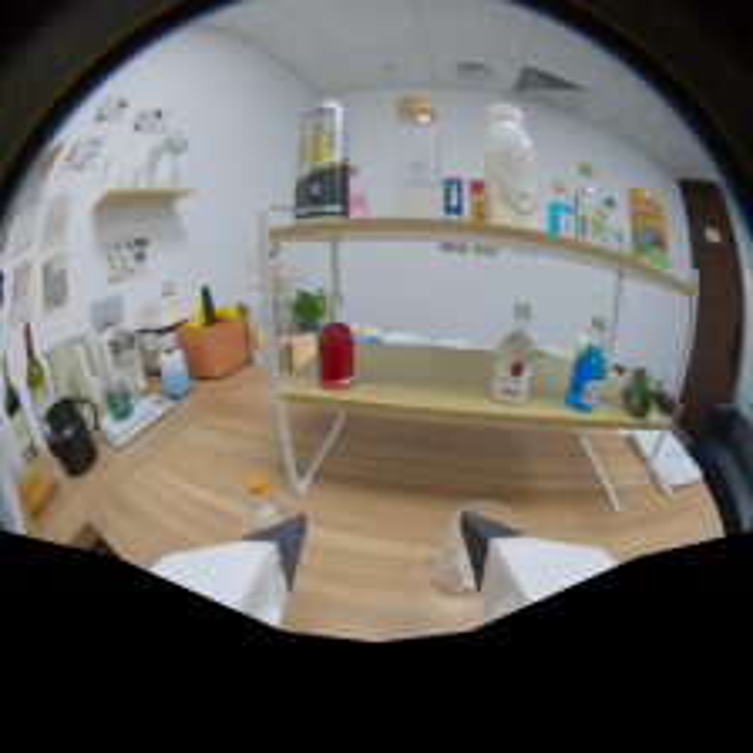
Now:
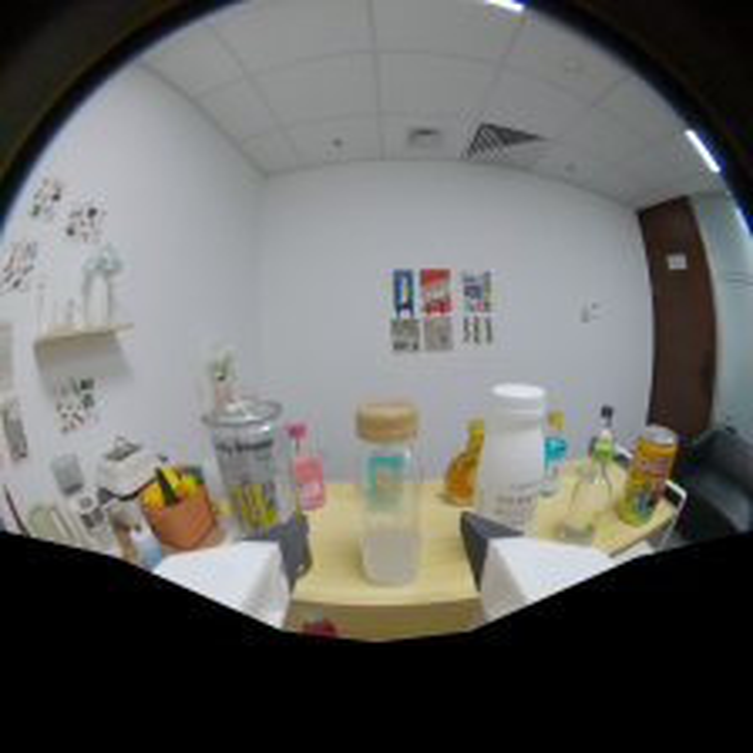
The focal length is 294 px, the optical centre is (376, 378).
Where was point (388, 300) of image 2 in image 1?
[438, 202]
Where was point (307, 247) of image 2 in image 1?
[361, 152]
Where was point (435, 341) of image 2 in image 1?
[482, 246]
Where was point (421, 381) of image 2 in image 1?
[466, 282]
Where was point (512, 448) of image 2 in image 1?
[501, 126]
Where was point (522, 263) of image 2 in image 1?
[569, 190]
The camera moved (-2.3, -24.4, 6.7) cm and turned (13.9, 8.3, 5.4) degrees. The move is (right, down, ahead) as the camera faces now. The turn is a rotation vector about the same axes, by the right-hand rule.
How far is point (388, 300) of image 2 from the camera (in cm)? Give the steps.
In image 1: (438, 202)
Lens distortion: too large to triangulate
Depth ≈ 194.0 cm
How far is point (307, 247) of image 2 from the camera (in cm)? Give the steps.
In image 1: (361, 152)
Lens distortion: too large to triangulate
Depth ≈ 190.2 cm
